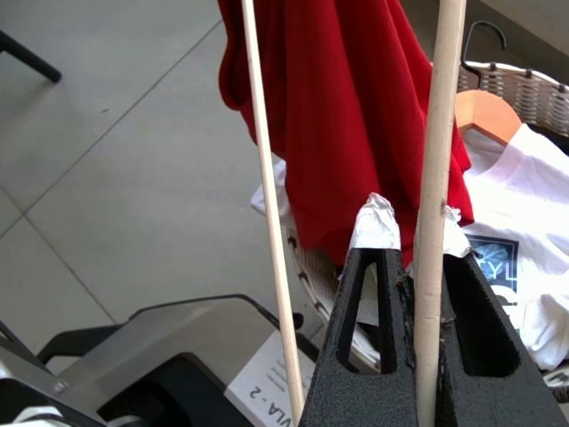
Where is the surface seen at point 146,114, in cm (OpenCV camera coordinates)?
(-26.2, -19.3, 107.5)

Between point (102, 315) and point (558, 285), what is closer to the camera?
point (558, 285)

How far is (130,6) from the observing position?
117.9 cm

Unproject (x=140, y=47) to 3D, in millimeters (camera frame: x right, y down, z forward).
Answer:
(-288, -341, 1136)

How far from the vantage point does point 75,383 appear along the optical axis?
26.25 inches

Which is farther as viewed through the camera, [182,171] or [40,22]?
[40,22]

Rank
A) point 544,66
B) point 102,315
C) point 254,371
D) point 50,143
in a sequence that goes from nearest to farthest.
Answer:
point 254,371
point 544,66
point 102,315
point 50,143

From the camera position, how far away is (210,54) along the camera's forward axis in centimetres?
107.7

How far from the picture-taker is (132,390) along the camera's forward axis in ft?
2.085

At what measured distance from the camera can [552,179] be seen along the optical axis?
18.22 inches

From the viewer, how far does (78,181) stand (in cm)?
107.3

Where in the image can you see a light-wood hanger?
(483, 115)

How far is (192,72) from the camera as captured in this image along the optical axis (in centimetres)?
107.4

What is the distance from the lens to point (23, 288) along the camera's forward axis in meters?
1.033

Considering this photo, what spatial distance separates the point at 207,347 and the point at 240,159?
1.444ft

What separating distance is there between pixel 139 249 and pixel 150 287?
0.078 m

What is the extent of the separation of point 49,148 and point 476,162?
89.8 centimetres

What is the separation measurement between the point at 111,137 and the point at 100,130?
0.031m
